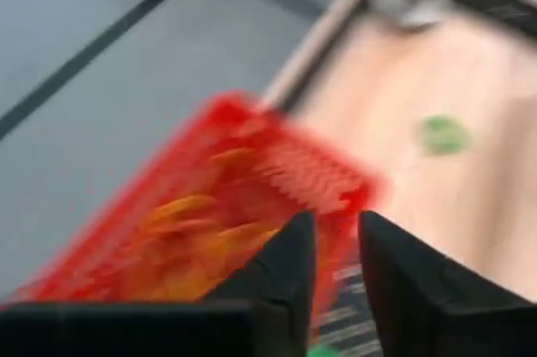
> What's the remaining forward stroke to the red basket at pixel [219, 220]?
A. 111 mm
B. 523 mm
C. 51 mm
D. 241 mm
A
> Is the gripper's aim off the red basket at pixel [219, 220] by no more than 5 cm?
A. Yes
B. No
B
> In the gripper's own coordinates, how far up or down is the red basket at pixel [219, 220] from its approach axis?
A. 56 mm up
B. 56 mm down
B
